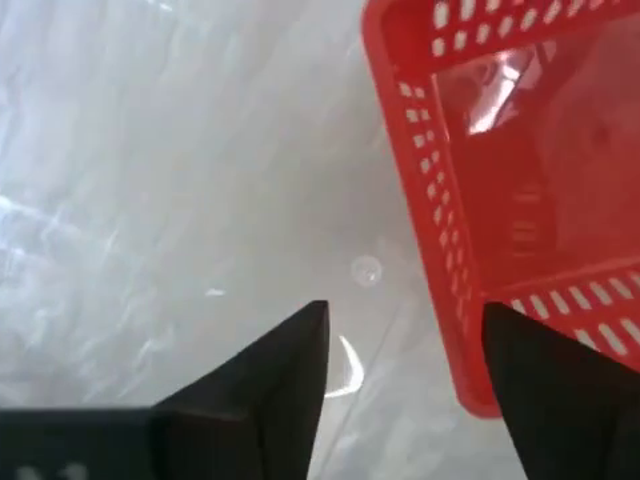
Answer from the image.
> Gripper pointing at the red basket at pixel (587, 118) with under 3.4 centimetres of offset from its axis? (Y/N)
N.
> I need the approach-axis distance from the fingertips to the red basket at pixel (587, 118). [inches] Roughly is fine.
2
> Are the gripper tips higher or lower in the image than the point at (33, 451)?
Higher.
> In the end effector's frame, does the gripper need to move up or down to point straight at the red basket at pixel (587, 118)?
up
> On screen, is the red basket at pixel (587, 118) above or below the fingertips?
Above.
